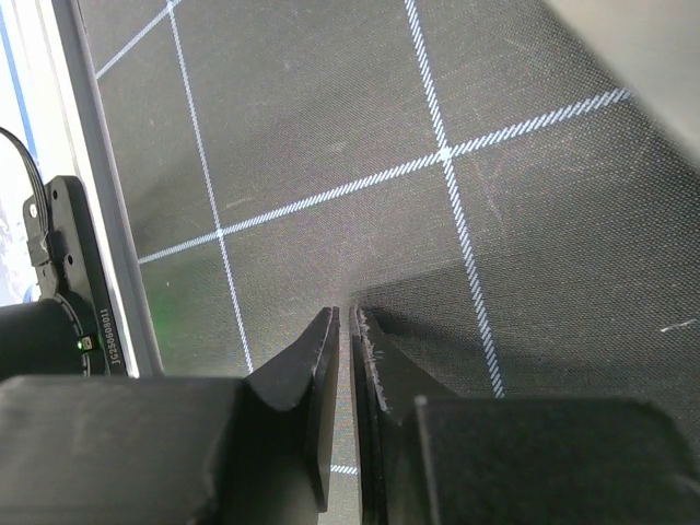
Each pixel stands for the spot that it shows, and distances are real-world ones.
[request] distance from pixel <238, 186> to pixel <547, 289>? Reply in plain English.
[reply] approx 0.125 m
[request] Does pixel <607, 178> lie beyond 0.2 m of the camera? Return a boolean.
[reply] False
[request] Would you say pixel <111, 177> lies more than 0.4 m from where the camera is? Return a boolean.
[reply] False
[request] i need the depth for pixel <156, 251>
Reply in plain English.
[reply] It's roughly 0.221 m from the lens.
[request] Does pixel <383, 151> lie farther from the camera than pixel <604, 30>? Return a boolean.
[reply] True
